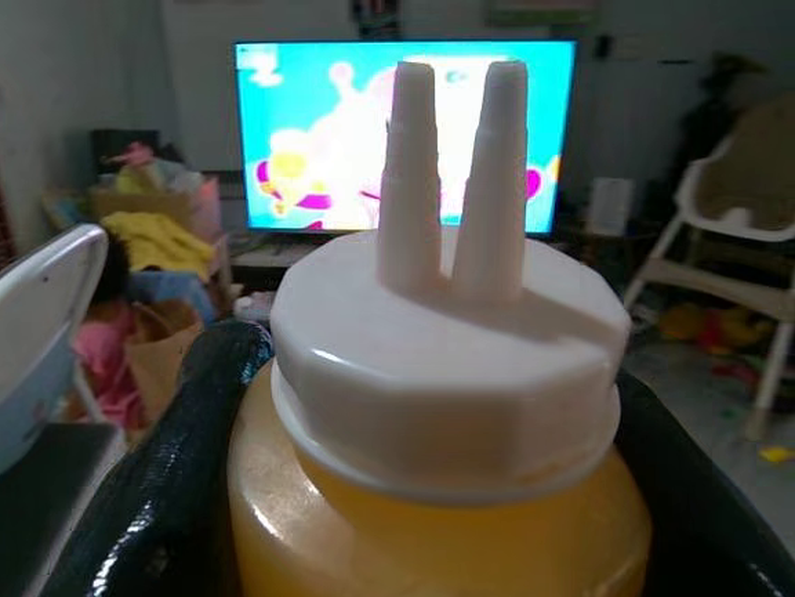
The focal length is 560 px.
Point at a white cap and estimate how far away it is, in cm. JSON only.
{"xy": [492, 420], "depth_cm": 5.6}
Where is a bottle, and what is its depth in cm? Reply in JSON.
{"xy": [411, 404], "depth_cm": 5.5}
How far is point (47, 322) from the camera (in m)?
0.738
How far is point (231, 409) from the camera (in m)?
0.066
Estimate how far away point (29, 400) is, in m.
0.785
